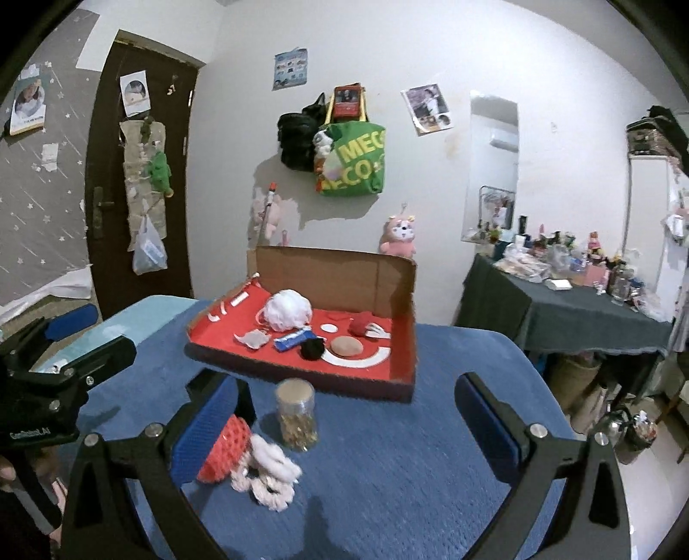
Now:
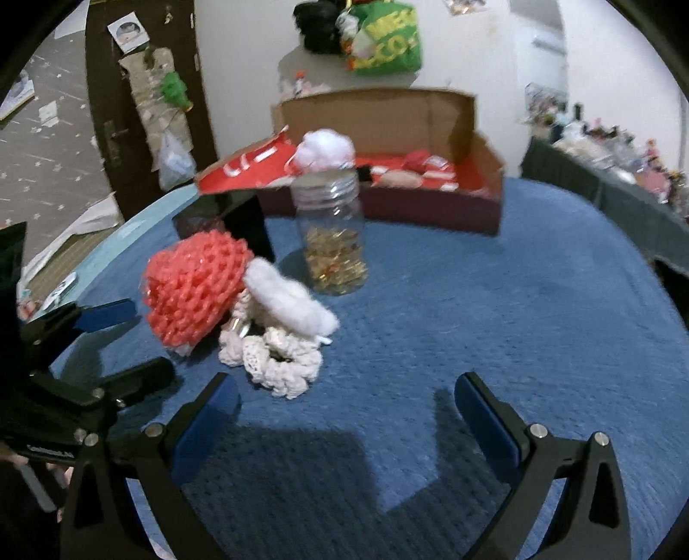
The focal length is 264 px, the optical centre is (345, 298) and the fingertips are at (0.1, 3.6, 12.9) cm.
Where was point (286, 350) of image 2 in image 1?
[275, 488]
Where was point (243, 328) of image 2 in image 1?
[244, 470]
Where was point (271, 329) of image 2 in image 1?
[267, 477]
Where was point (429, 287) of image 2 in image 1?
[358, 447]
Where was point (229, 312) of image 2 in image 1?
[236, 460]
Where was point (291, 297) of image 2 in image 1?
[278, 462]
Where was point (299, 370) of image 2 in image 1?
[282, 497]
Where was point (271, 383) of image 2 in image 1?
[268, 503]
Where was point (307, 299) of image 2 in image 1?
[284, 459]
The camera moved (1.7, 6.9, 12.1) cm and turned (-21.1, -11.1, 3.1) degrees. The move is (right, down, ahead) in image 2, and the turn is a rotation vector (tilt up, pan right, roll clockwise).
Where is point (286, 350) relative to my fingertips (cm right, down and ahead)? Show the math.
In image 1: (275, 488)
Lens distortion: too large to triangulate
Estimated depth: about 12.5 cm
Right of the camera = (x - centre x) * depth / focal length = (286 - 345) * 12.5 / 264 = -2.8 cm
Down from the camera = (y - centre y) * depth / focal length = (350 - 298) * 12.5 / 264 = 2.5 cm
From the fingertips = (right, down, depth) - fingertips = (-2.8, 2.5, 12.5) - (0.1, 3.6, 12.9) = (-2.9, -1.1, -0.4) cm
Between the fingers? maybe
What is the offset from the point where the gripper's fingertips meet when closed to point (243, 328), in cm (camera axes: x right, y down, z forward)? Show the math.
In image 1: (244, 470)
Lens distortion: too large to triangulate
Estimated depth: about 15.2 cm
Right of the camera: about -6.2 cm
Down from the camera: about 1.8 cm
From the fingertips = (right, down, depth) - fingertips = (-6.2, 1.8, 15.2) - (0.1, 3.6, 12.9) = (-6.3, -1.8, 2.3) cm
Between the fingers? no
